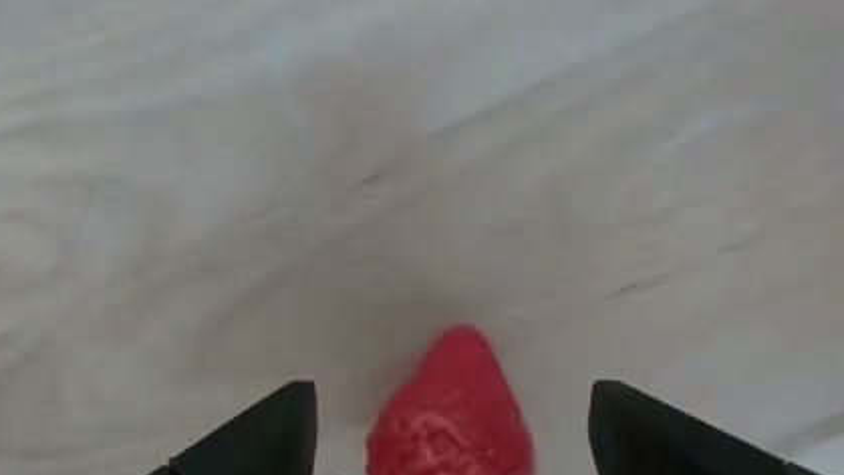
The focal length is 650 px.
camera to the small strawberry @ (x=452, y=427) distance pls
(in meters)
Answer:
0.109
